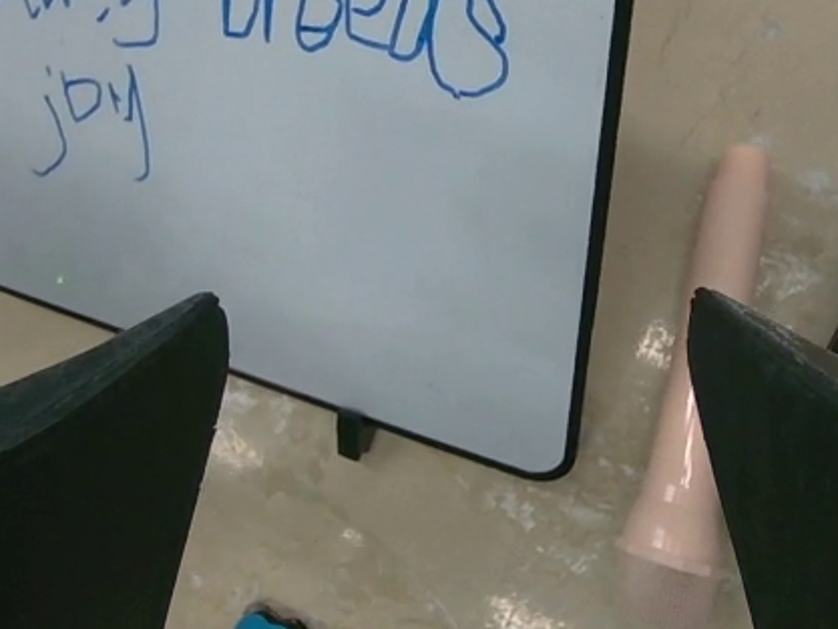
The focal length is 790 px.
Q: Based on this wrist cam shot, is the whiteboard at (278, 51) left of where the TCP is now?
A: yes
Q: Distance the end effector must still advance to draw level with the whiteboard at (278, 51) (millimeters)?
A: 174
